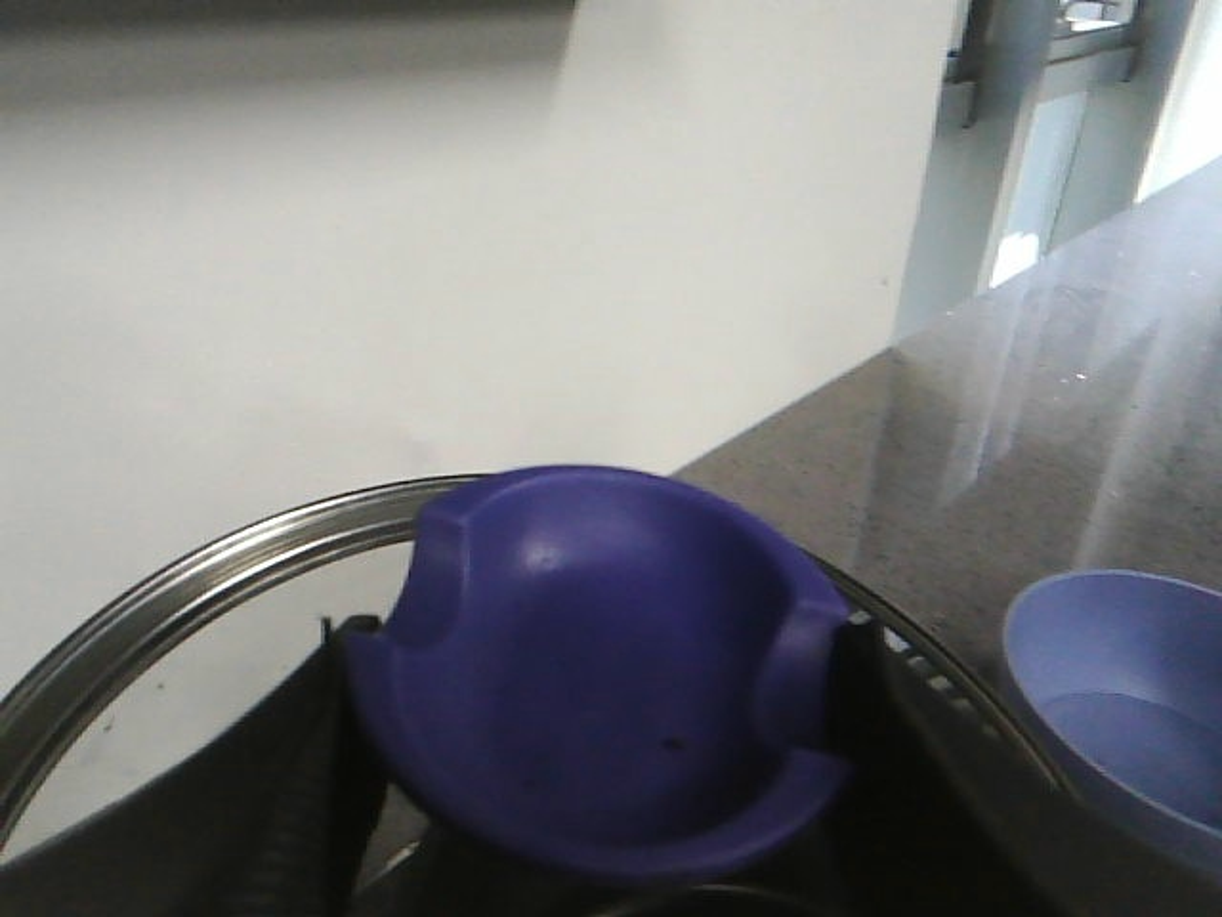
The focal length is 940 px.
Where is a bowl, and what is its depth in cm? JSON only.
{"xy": [592, 679], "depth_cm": 11.4}
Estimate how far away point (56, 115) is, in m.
0.271
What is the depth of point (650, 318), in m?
0.523
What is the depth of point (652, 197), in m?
0.487
